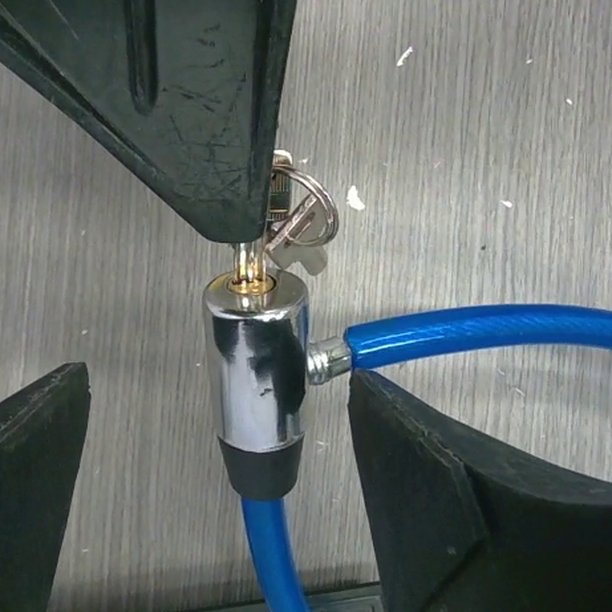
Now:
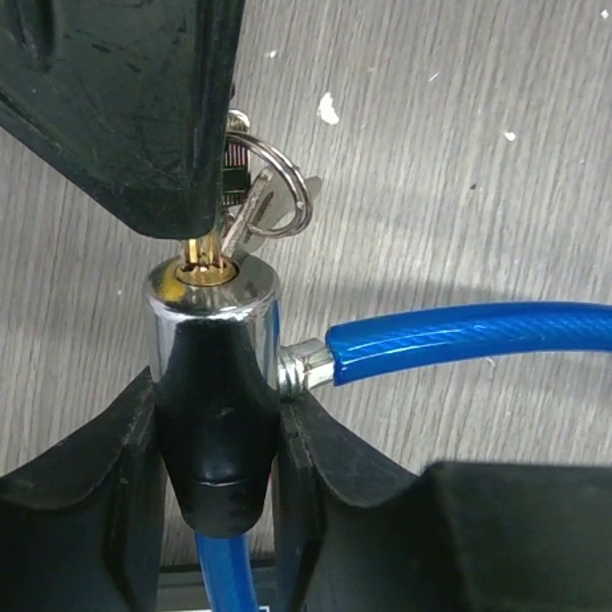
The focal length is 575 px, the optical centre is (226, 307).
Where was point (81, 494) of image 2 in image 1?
on the gripper
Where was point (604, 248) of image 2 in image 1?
[602, 287]
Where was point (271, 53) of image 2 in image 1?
[304, 160]
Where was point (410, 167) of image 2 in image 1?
[428, 238]
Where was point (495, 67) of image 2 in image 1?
[487, 151]
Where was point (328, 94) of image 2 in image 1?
[353, 187]
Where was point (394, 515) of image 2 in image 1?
on the gripper
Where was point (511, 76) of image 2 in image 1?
[501, 156]
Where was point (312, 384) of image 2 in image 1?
moved
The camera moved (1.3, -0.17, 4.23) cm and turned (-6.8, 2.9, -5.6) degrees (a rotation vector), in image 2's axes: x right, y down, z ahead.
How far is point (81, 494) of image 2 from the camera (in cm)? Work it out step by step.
Match in image 1: it moves with the camera, so can't triangulate
Estimated depth: about 6.8 cm
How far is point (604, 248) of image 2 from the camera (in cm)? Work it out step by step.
Match in image 1: (602, 287)
Lens distortion: small
With the camera's turn undone = (602, 287) rotated by (6.8, -2.9, 5.6) degrees = (568, 255)
Shift in x = 568 - 604 = -36 px
Pixels from centre = 568 - 226 = 342 px
Depth = (focal length * move right - pixels from centre * move ahead) / shift = (575 * 1.3 - 342 * 4.23) / (-36) = (747.5 - 1446.66) / (-36) = -699.16 / (-36) = 19.4 cm
